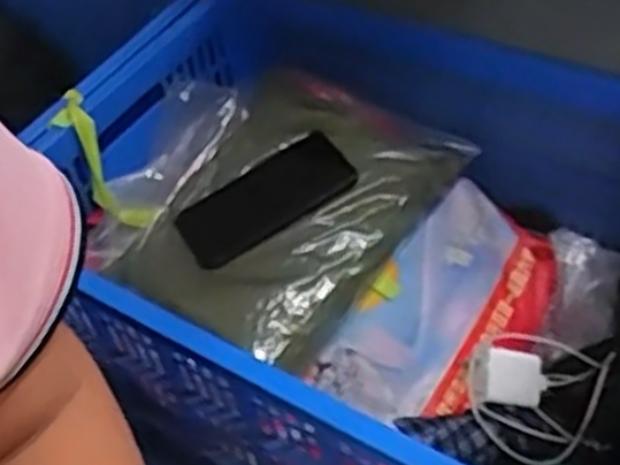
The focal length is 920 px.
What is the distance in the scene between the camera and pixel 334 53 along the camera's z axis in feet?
3.088

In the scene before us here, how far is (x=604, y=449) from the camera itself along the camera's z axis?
70.9 centimetres

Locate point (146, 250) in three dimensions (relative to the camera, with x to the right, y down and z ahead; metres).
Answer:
(-0.157, 0.017, 0.885)

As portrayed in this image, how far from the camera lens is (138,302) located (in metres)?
0.686

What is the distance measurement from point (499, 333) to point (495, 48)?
0.255 meters

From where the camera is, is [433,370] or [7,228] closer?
[7,228]

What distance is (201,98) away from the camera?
95.8 centimetres

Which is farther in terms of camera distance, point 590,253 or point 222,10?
point 222,10

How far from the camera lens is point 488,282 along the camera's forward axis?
0.862 m

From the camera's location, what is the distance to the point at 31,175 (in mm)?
352

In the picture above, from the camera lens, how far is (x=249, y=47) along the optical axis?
3.224ft

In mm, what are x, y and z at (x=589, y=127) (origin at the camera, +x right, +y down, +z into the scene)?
(250, -94, 836)

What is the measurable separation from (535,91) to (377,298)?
0.236 metres

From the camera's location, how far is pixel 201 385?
0.748 meters

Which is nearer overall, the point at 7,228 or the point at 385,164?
the point at 7,228

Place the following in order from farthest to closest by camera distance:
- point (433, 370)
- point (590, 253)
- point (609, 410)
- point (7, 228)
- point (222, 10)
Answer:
point (222, 10), point (590, 253), point (433, 370), point (609, 410), point (7, 228)

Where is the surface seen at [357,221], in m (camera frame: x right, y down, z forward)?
(0.043, -0.010, 0.856)

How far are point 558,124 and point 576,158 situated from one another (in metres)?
0.036

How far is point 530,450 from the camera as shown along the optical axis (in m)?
0.758

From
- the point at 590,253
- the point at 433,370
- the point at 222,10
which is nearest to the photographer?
the point at 433,370

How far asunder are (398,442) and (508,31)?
395 mm

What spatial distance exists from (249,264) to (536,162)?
287 mm

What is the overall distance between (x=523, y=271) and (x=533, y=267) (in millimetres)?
33
